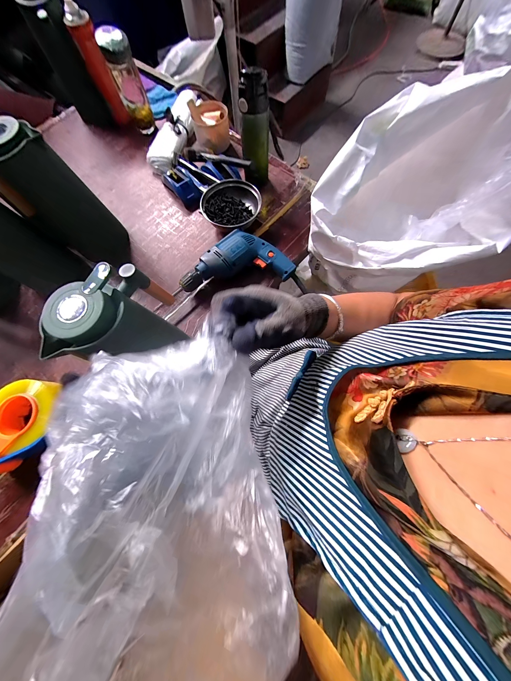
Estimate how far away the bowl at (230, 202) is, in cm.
57.6
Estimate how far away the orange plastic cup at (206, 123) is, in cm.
64.8
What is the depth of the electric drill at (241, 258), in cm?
52.5
